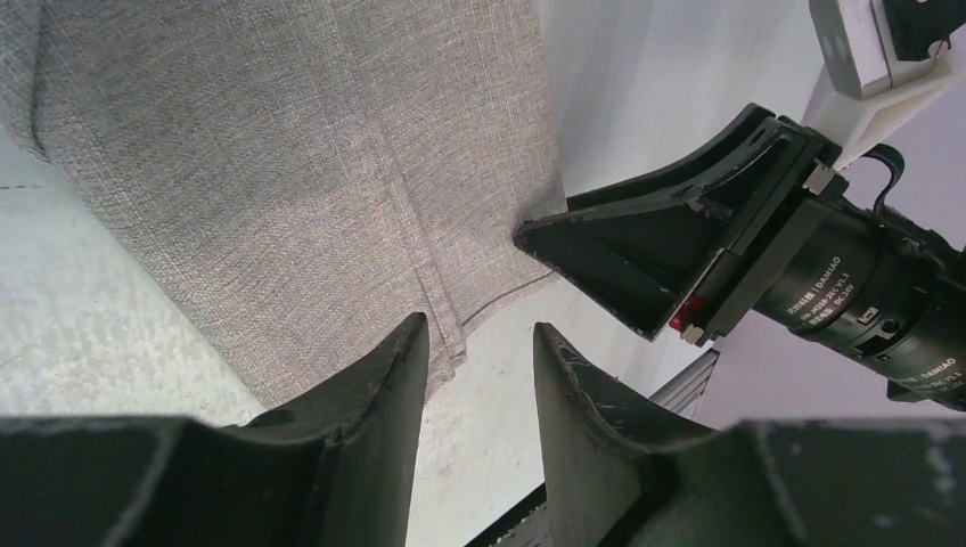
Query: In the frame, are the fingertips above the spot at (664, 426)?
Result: yes
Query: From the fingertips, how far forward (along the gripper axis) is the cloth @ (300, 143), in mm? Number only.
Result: 50
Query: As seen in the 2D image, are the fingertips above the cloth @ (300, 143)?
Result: no
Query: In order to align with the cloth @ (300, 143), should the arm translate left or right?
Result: left
